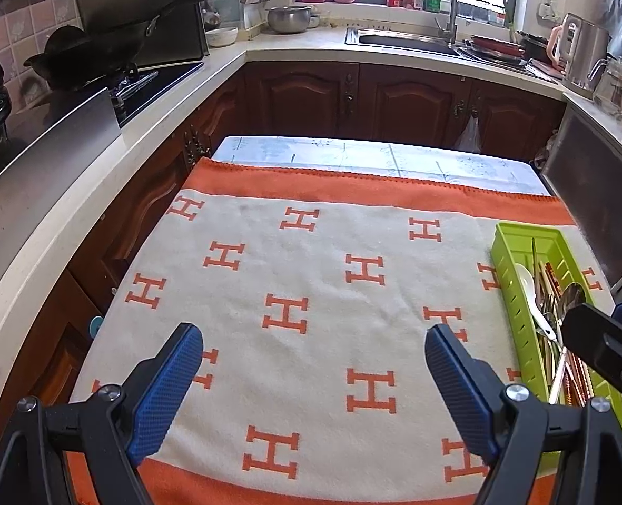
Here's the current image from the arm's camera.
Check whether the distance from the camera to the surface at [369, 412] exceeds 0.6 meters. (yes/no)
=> No
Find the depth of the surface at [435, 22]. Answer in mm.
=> 1037
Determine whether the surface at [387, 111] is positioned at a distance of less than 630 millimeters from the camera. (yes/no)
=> No
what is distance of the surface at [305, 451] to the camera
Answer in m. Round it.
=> 0.23
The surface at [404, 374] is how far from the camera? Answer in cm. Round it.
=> 28
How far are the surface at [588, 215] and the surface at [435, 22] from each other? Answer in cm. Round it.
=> 98
